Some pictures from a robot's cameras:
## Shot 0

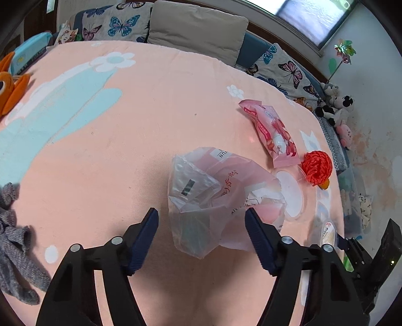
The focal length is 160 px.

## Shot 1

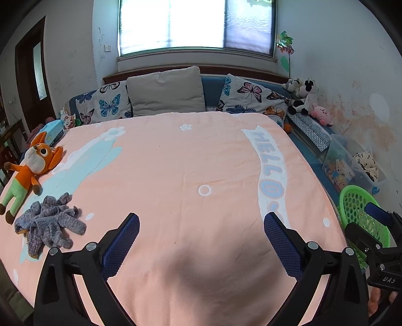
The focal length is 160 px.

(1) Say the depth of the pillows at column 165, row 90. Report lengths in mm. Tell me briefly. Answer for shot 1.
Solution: Looks like 1026 mm.
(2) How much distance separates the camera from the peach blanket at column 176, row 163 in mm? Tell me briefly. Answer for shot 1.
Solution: Depth: 350 mm.
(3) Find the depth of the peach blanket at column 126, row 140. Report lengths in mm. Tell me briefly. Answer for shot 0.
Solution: Estimated at 157 mm.
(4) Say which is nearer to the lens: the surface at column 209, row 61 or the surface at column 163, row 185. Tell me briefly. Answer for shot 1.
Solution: Should be the surface at column 163, row 185.
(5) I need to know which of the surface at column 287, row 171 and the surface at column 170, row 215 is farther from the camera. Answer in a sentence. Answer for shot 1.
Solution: That would be the surface at column 287, row 171.
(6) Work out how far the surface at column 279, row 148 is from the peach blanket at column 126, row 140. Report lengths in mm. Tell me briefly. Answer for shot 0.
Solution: roughly 191 mm
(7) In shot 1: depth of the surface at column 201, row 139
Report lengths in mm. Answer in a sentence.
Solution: It's roughly 426 mm from the lens.
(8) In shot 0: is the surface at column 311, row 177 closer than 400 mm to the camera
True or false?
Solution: true
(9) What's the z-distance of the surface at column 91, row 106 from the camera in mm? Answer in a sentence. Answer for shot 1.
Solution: Its depth is about 992 mm.
